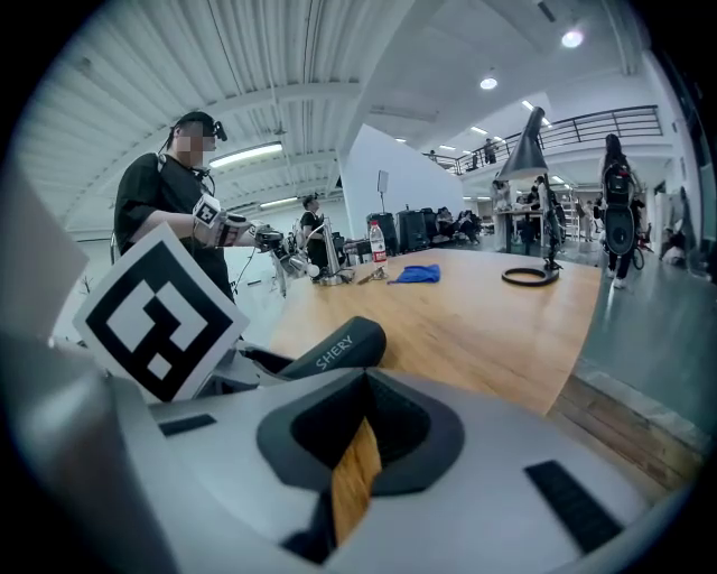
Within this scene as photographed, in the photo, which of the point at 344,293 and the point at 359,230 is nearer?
the point at 344,293

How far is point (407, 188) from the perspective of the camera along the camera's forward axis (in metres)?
3.986

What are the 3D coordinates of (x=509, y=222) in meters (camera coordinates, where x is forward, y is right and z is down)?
(2.428, 2.723, -1.156)

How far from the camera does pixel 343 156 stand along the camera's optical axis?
3.063 metres

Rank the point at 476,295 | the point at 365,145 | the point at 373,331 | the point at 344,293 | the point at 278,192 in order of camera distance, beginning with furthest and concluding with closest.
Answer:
the point at 278,192, the point at 365,145, the point at 344,293, the point at 476,295, the point at 373,331

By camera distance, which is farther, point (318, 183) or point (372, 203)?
point (318, 183)

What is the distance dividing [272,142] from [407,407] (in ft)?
10.527

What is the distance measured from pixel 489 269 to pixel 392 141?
15.720 feet

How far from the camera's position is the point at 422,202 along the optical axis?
167.42 inches

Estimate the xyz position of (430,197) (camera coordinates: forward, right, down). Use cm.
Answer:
(434.9, 199.1, -250.9)

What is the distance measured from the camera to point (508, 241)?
2527 mm

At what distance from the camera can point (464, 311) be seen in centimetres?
30.6

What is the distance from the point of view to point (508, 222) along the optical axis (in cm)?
243.6

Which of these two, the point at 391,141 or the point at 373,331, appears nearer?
the point at 373,331

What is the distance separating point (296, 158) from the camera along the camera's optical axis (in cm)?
292.7

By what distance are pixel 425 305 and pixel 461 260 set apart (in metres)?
0.493

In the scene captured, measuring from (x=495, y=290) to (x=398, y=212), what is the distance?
409.0 cm

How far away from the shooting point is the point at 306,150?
2863 millimetres

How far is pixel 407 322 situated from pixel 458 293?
184 millimetres

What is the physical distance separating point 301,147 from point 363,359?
3950 mm

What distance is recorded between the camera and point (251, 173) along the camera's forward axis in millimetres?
2769

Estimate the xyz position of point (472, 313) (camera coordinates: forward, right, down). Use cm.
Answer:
(29.2, 21.5, 5.4)

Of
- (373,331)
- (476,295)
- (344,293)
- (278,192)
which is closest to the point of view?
(373,331)
